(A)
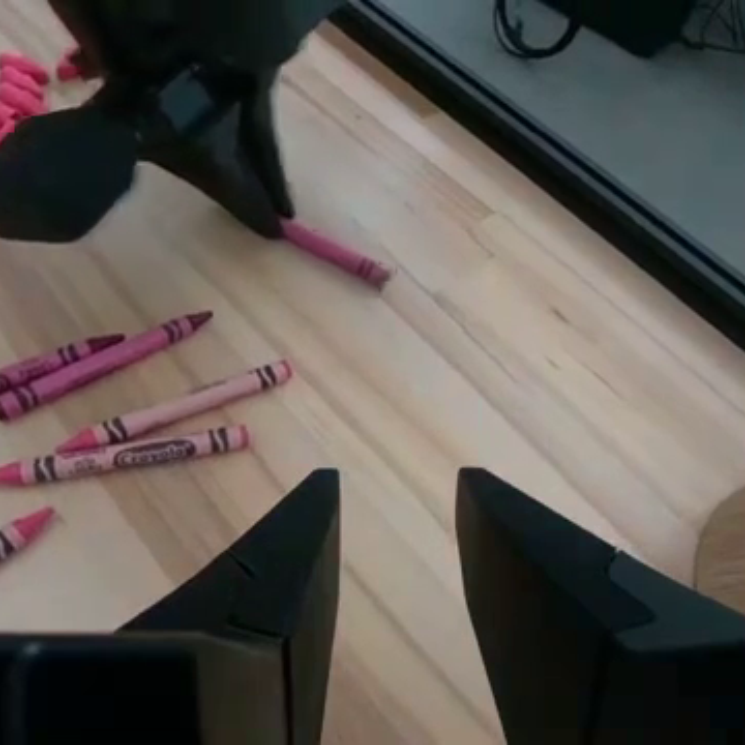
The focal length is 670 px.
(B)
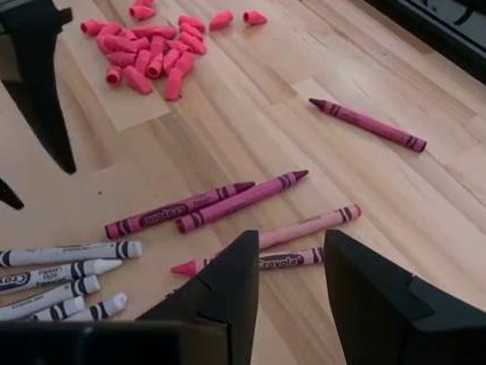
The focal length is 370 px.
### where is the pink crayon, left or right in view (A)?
Left

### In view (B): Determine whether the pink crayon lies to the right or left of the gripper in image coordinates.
Right

